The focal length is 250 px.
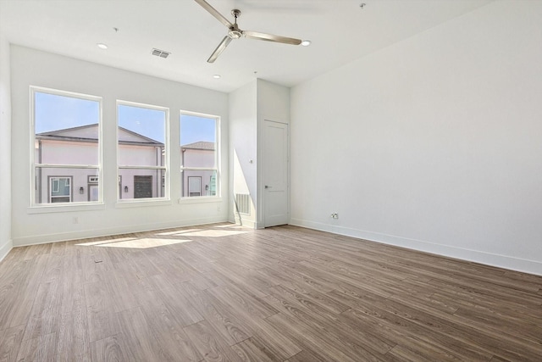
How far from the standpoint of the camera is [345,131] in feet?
15.8

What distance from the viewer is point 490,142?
314 cm

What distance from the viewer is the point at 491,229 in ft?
10.3

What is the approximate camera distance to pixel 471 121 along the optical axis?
3.29 meters

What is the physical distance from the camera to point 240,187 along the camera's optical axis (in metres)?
5.98

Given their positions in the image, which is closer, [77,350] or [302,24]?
[77,350]

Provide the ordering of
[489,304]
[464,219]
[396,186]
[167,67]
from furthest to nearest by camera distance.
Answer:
[167,67] → [396,186] → [464,219] → [489,304]

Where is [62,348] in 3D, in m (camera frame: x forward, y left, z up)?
(1.61, 1.36, -1.08)

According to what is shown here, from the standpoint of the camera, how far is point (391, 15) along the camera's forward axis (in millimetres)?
3289

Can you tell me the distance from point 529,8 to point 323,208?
12.9 ft

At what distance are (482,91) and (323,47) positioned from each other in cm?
231

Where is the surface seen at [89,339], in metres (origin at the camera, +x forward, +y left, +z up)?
(1.70, 1.25, -1.09)

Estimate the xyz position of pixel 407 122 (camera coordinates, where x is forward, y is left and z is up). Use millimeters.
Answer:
(3922, -2162, 924)

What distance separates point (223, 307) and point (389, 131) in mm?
3666

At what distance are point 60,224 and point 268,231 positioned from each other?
3.75 meters

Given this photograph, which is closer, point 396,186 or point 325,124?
point 396,186

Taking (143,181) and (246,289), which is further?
(143,181)

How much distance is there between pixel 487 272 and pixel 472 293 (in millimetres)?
815

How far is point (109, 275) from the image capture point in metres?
2.84

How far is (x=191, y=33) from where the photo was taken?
369 centimetres

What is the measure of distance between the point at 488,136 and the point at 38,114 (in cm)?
690

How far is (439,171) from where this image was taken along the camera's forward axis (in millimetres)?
3568

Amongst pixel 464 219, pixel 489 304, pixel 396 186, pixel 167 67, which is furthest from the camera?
pixel 167 67
